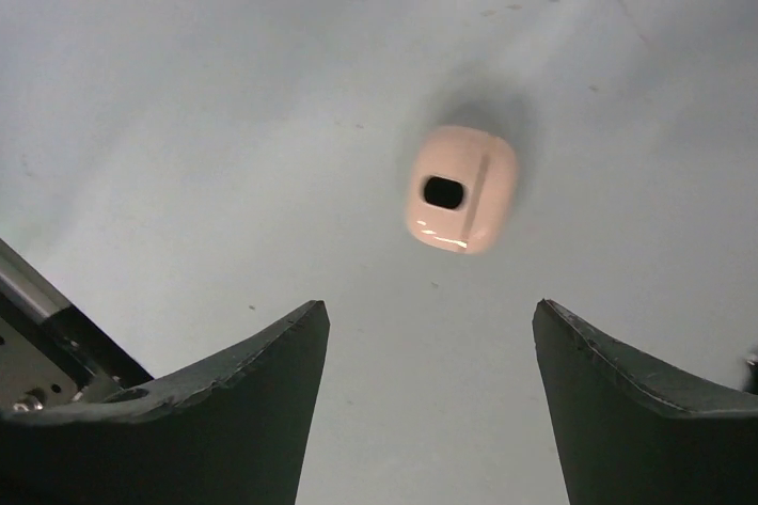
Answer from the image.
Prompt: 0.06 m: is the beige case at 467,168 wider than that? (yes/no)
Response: No

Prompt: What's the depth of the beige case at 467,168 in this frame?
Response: 187 mm

